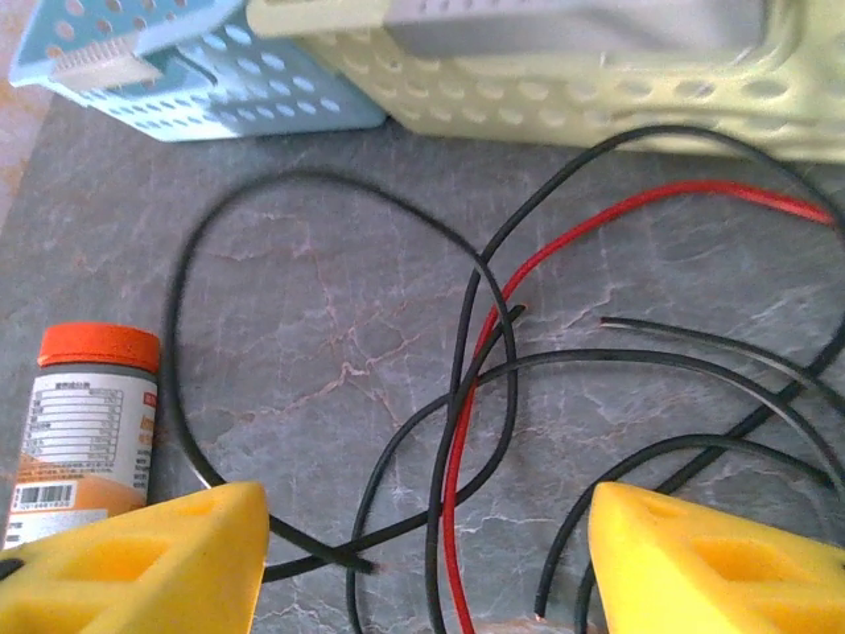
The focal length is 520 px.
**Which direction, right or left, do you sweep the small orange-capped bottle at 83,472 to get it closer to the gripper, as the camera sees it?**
right

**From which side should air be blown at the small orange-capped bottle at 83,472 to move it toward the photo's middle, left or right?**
left

